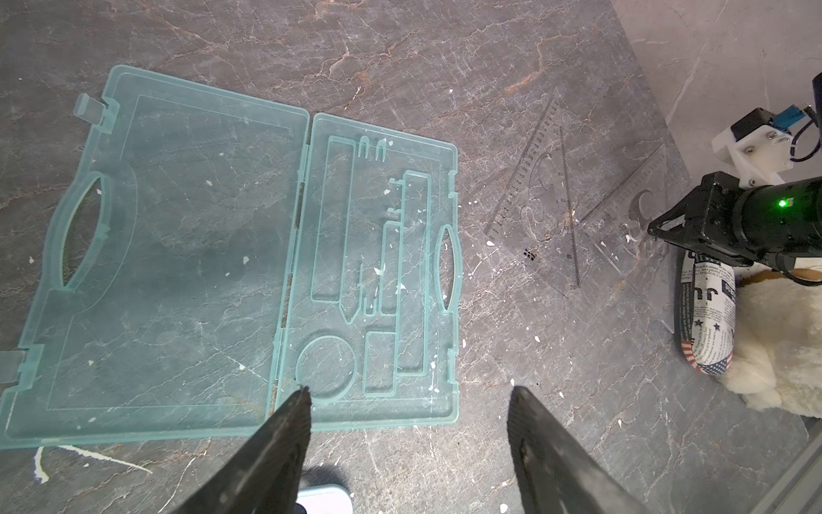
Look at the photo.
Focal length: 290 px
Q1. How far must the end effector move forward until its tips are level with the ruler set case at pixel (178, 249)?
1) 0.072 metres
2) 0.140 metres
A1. 2)

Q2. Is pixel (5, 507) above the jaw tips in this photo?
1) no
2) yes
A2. 1)

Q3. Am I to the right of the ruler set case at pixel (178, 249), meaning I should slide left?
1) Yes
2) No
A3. 1)

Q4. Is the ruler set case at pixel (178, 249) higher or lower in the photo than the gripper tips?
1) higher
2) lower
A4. 1)

